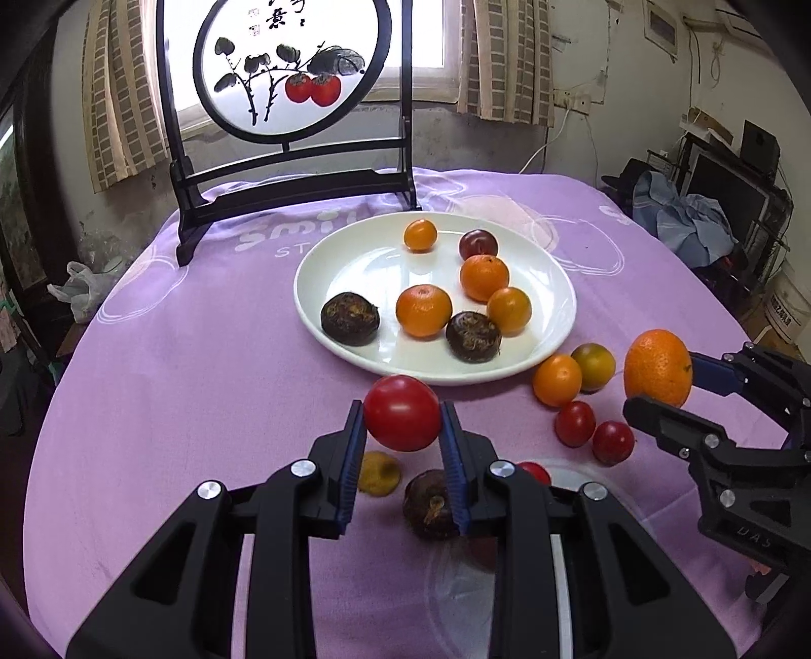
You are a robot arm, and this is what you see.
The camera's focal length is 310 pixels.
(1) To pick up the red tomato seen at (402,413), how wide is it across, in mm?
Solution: 28 millimeters
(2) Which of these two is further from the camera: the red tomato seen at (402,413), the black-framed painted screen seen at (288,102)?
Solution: the black-framed painted screen
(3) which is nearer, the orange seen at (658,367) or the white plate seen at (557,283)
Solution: the orange
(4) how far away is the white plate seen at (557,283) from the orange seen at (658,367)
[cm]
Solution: 18.4 centimeters
